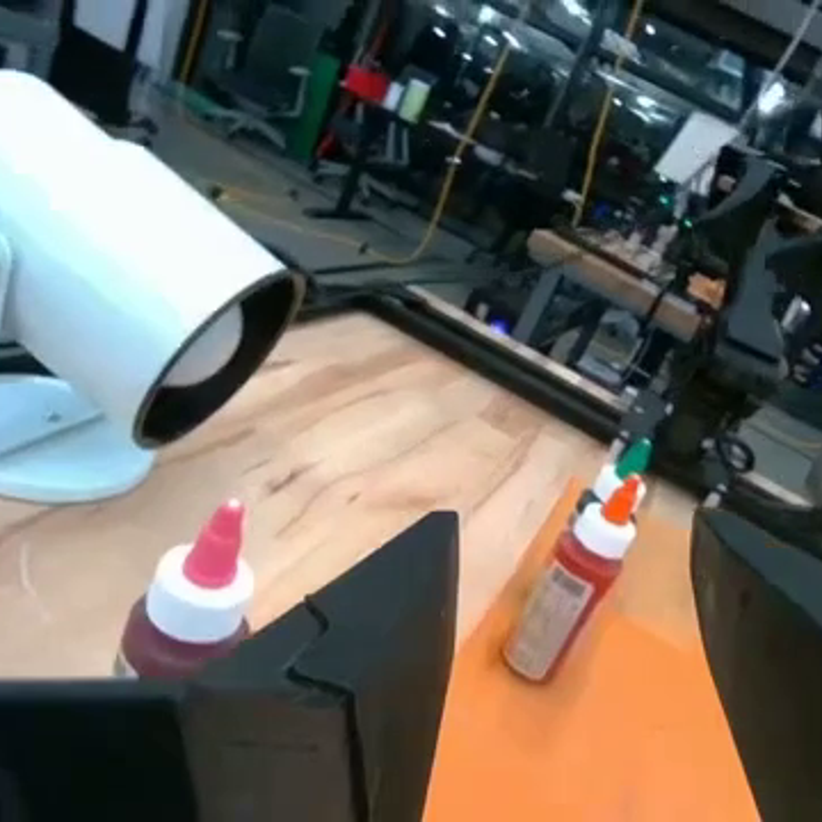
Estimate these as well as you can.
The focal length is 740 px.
Question: After a horizontal flip of the image, would the orange-topped bottle near (583, 571) sit on the left side of the pink-topped bottle near (186, 629)?
Answer: yes

Question: Making a collage where they overlap and the real depth order is kept, which of the orange-topped bottle near (583, 571) or the pink-topped bottle near (186, 629) goes in front?
Answer: the pink-topped bottle

Question: A list sorted from nearest to farthest from the camera puts the pink-topped bottle near (186, 629) before the orange-topped bottle near (583, 571). Is that order correct or wrong?
Answer: correct

Question: Would moving the orange-topped bottle near (583, 571) a bit to the left, as the camera sees it, bring it sideways closer to the pink-topped bottle near (186, 629)?
Answer: yes

